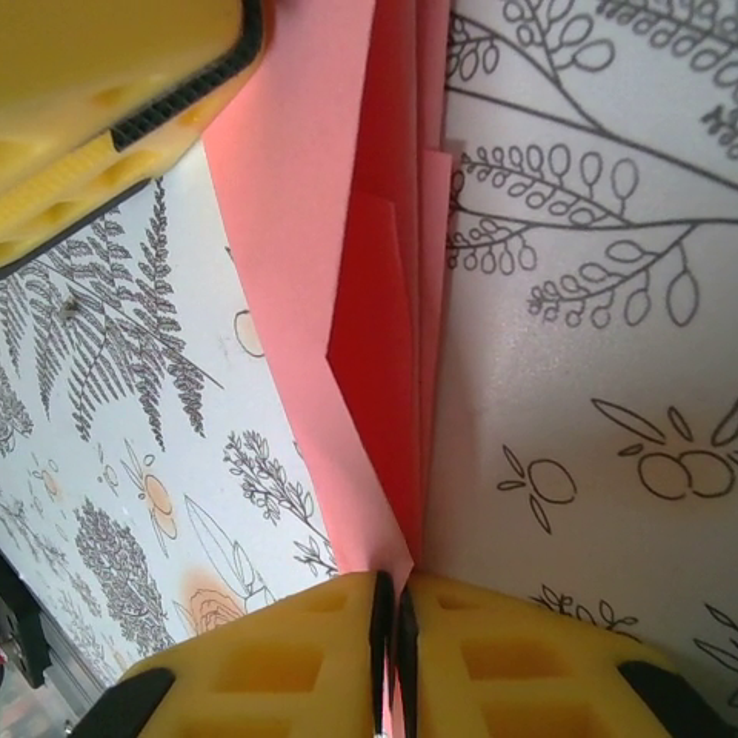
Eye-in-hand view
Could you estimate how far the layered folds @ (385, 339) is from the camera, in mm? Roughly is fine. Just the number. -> 73
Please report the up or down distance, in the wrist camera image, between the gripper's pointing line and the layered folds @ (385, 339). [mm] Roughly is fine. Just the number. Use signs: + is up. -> 44
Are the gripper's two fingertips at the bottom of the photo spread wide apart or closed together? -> Closed together
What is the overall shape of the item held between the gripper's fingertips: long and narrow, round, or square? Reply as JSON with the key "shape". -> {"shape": "long and narrow"}
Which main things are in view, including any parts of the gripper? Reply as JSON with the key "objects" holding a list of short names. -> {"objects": ["pink folded paper", "yellow and black gripper fingers", "yellow and black object in the upper left corner", "white surface with botanical drawings", "black object at the lower left edge"]}
